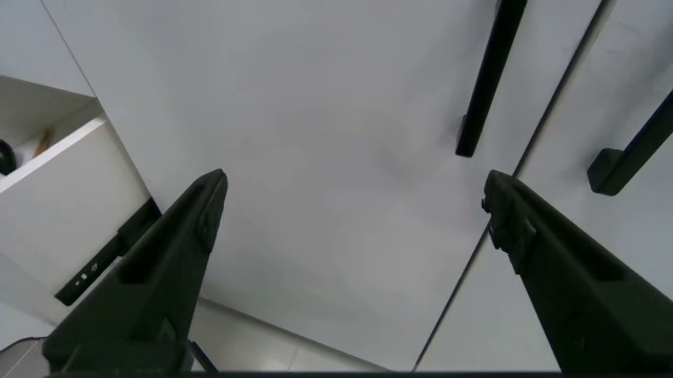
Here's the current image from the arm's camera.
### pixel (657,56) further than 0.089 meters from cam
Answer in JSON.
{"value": true}

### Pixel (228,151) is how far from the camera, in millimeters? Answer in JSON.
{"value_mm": 321}

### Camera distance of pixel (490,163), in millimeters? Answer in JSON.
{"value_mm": 235}

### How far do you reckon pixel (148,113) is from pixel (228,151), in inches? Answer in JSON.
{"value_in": 3.3}

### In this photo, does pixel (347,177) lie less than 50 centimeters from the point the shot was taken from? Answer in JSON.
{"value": true}

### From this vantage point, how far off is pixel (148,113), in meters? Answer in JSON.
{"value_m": 0.322}

